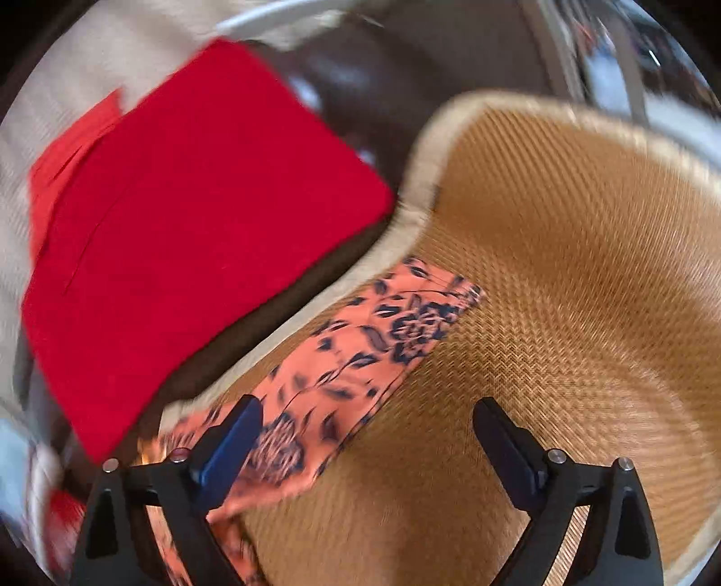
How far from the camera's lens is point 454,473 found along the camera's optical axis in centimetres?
14.5

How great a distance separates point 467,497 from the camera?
0.132m

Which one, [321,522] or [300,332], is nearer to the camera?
[321,522]

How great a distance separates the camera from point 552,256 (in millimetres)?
183

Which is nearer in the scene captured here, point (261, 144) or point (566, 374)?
point (566, 374)

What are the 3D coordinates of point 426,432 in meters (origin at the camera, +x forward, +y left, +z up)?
(0.172, -0.044, -0.081)

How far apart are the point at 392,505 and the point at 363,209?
1.101 ft

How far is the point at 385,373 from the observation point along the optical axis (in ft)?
0.705

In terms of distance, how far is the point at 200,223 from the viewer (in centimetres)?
33.4

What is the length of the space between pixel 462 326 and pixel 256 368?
24.4 centimetres

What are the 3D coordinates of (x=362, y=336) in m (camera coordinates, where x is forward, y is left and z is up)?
(0.250, 0.000, -0.022)

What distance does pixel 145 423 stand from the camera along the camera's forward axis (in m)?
0.385

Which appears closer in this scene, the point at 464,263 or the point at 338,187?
the point at 464,263

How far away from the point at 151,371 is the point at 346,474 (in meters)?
0.404

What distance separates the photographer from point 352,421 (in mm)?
202

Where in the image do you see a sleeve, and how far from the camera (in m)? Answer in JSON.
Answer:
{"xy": [361, 356], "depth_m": 0.236}

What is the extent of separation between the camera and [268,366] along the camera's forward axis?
0.977 ft

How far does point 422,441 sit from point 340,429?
0.217 ft
